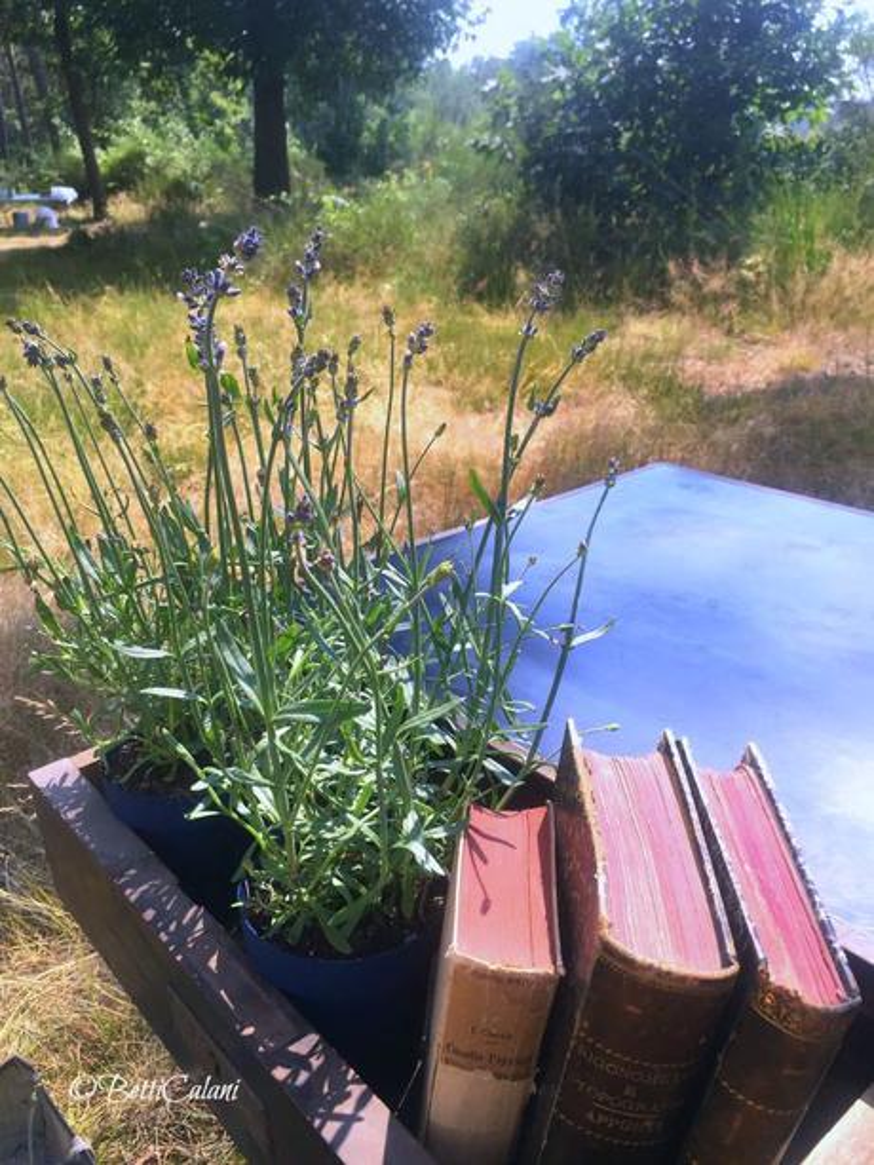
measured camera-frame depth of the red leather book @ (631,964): 567 millimetres
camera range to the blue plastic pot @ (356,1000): 682 millimetres
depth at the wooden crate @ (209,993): 683 millimetres
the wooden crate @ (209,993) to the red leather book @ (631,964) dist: 235 millimetres
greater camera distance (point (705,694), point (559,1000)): Point (705,694)
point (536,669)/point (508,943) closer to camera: Point (508,943)
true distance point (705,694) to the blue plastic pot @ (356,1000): 357 millimetres
